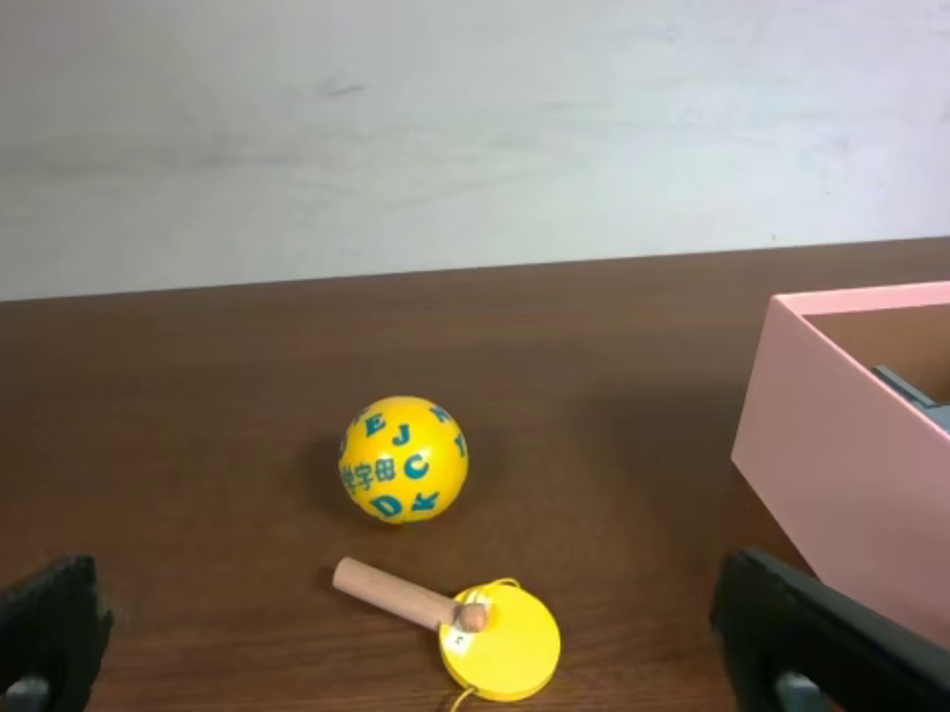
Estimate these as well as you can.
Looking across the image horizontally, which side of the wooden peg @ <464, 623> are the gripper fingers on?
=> Left.
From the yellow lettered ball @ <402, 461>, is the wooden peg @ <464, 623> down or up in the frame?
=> Down.
